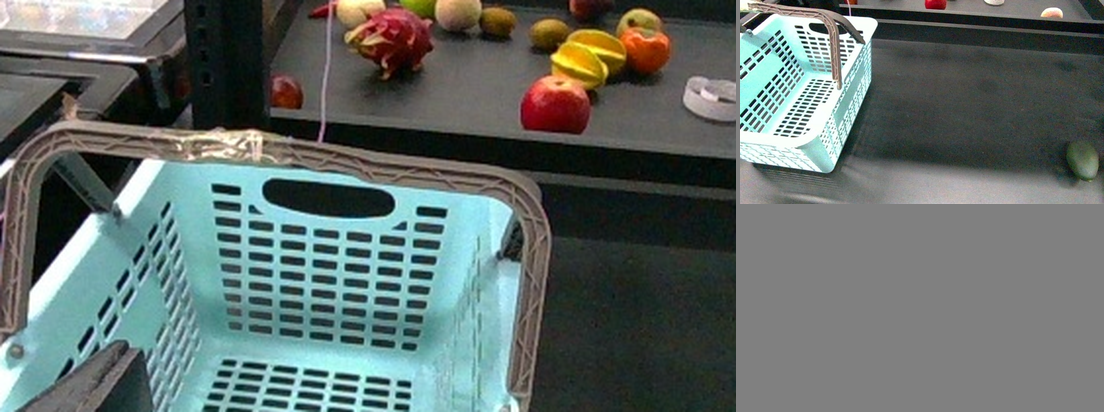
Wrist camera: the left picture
Distance from the fingertips to the raised grey-brown handle near column 261, row 151: 0.313 m.
